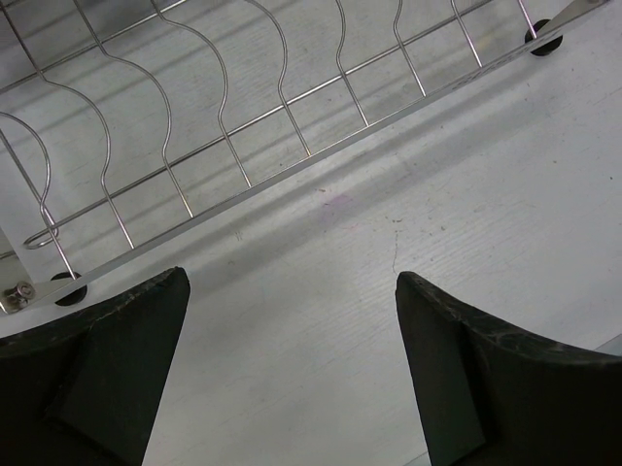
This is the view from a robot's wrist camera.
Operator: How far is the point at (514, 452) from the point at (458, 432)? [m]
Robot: around 0.021 m
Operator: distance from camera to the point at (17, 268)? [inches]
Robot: around 8.5 in
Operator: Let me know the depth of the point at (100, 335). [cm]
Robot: around 8.9 cm
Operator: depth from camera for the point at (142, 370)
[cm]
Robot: around 11.1 cm
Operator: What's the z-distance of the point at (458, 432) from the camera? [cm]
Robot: around 9.0 cm
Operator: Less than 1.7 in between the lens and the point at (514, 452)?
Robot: no
